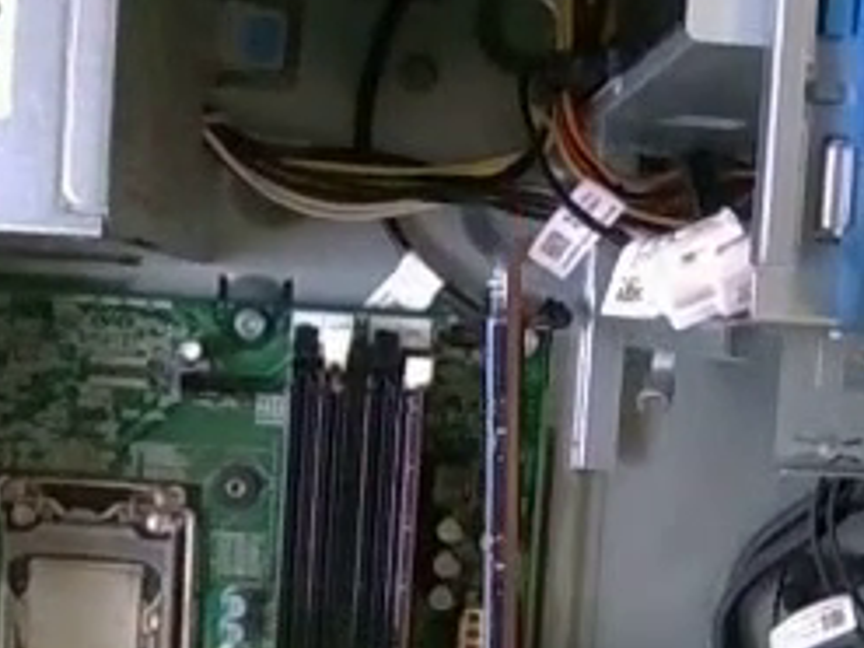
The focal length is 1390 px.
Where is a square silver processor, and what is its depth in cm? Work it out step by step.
Location: (96, 551)
Edge pixels: (3, 609), (191, 612)
Size in the image = √((191 − 3)² + (612 − 609)²) = 188 px
Real size ≈ 5.0 cm
Distance = focal length × real size ÷ size in the image = 1390 × 5.0 ÷ 188 = 37.0 cm
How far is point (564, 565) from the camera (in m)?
0.39
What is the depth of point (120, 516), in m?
0.37
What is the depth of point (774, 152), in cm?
21.7
